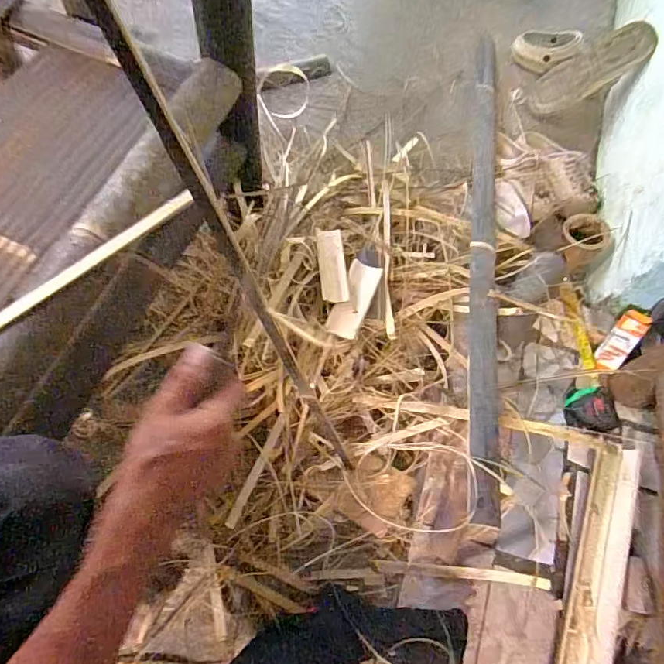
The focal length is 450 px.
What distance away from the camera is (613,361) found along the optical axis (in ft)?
2.76

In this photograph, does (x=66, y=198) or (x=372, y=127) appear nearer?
(x=66, y=198)

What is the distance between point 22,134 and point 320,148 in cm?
57.9

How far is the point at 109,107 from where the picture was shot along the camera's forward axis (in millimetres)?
669

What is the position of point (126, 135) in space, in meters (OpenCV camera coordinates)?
(-0.280, -0.261, 0.631)

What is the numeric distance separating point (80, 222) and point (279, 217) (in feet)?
1.24

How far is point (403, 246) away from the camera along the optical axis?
904 mm

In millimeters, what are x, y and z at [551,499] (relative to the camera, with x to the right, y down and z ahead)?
(360, 280, 746)

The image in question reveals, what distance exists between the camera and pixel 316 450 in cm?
73.0

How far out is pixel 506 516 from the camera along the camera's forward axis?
2.368 ft

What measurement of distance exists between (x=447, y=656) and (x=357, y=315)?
520 mm

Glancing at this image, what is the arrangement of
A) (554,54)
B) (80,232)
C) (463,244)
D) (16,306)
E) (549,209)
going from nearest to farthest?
(16,306) < (80,232) < (463,244) < (549,209) < (554,54)

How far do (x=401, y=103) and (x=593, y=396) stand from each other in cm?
82.3

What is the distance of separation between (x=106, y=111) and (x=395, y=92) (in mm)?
782

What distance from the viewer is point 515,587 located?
68.0cm

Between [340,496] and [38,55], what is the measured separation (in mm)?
839

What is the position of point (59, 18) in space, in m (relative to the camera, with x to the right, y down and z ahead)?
(-0.414, -0.466, 0.717)

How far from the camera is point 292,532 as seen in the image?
0.69 m

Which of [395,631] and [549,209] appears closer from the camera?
[395,631]

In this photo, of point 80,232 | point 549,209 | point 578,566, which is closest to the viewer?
point 80,232

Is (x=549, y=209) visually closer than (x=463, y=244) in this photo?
No

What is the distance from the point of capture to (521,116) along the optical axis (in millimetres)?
1197

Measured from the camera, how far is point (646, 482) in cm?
77.0
